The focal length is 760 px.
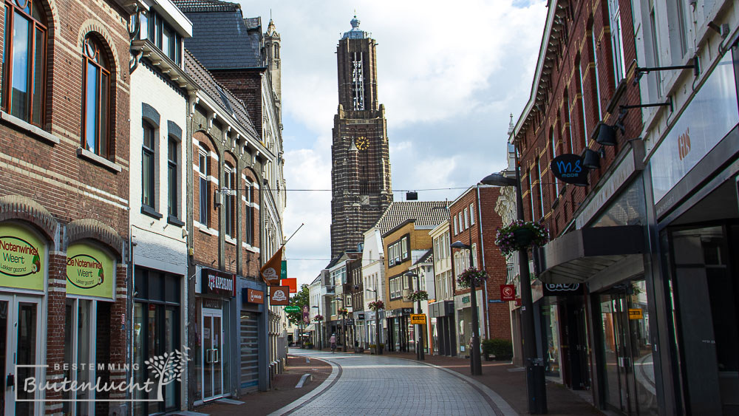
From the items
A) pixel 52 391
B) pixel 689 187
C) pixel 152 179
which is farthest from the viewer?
pixel 152 179

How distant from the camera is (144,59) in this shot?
14617mm

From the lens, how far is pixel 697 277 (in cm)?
898

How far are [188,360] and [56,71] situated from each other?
296 inches

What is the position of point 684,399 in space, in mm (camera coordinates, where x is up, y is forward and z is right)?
(-2323, 9164, 3825)

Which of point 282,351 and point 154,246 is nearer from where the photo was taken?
point 154,246

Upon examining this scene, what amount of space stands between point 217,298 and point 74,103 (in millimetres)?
8522

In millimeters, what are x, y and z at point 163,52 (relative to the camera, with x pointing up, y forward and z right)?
(3197, 15555, -4240)

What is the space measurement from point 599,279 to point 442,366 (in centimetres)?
2279

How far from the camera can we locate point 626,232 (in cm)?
1024

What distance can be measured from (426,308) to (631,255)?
47.3 meters

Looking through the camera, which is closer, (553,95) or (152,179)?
(152,179)

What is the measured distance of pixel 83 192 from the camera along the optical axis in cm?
1151

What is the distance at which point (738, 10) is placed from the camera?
20.6ft

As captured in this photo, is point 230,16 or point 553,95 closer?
point 553,95

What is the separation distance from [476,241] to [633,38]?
33096 millimetres

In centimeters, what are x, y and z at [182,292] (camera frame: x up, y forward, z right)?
(-184, 1631, -405)

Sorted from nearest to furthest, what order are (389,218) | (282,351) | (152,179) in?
1. (152,179)
2. (282,351)
3. (389,218)

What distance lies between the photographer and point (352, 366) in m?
38.0

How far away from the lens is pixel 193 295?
16844 mm

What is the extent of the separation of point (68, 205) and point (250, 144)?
11.2 meters

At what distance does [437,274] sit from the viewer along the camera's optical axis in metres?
54.3

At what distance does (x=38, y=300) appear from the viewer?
1028 cm
